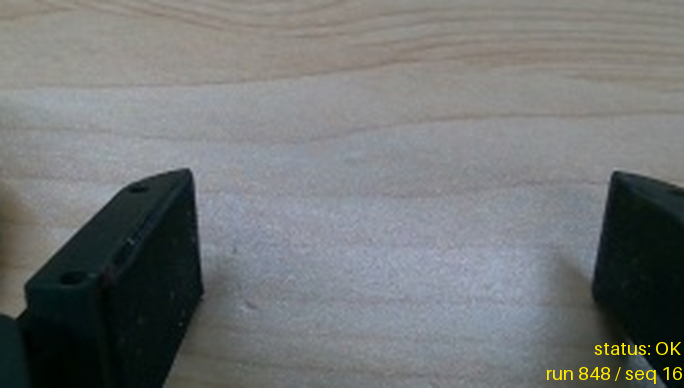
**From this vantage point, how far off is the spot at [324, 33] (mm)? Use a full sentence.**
From the look of it, the spot at [324, 33] is 132 millimetres from the camera.

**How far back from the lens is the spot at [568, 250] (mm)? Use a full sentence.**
Along the camera's viewing axis, the spot at [568, 250] is 108 millimetres out.

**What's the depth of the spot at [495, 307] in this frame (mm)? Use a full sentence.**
From the look of it, the spot at [495, 307] is 103 millimetres from the camera.

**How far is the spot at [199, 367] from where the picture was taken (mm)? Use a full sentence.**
The z-distance from the camera to the spot at [199, 367] is 99 millimetres.

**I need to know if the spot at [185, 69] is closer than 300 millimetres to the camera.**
Yes

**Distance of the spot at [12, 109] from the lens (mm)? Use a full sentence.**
The distance between the lens and the spot at [12, 109] is 123 millimetres.

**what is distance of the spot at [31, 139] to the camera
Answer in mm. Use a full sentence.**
The spot at [31, 139] sits 120 millimetres from the camera.

